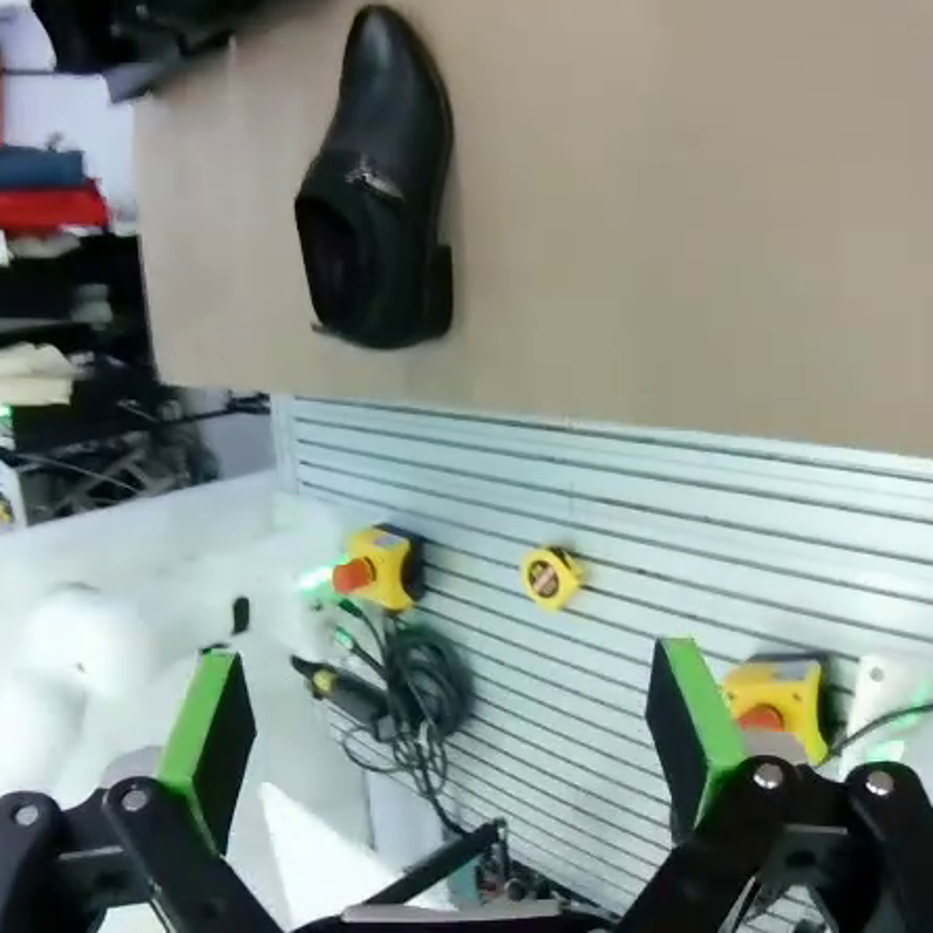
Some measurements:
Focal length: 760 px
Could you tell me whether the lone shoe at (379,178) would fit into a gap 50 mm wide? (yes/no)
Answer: No
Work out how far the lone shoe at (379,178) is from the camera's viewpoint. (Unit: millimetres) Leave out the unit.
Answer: 512
